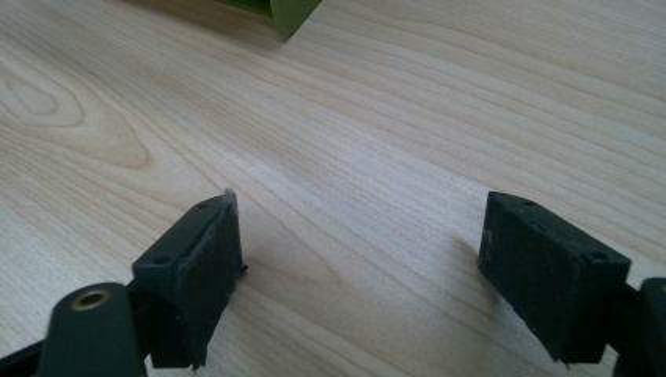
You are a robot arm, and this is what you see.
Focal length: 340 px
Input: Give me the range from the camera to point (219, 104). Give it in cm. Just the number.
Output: 13.4
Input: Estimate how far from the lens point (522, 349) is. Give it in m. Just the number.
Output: 0.092
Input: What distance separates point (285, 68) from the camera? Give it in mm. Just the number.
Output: 144
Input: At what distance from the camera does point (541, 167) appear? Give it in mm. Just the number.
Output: 121
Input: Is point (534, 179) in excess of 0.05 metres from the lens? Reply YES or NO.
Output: YES.
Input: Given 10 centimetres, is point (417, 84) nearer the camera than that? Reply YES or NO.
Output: NO.
